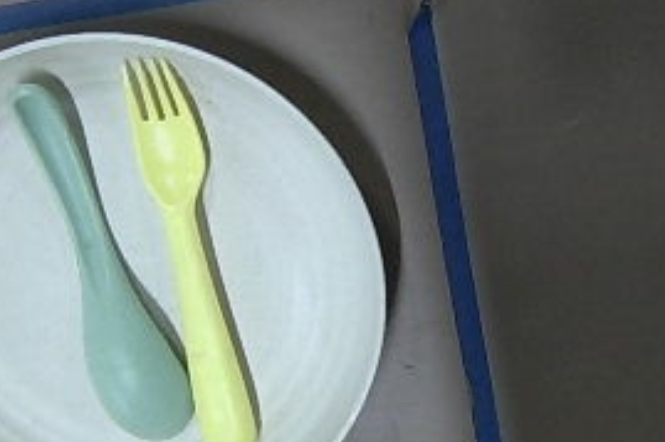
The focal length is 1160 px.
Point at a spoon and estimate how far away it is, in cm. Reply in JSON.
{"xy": [137, 371], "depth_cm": 45.6}
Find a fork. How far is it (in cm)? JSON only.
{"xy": [169, 146], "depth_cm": 43.6}
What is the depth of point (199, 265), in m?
0.445
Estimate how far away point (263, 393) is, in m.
0.469
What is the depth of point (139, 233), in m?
0.456
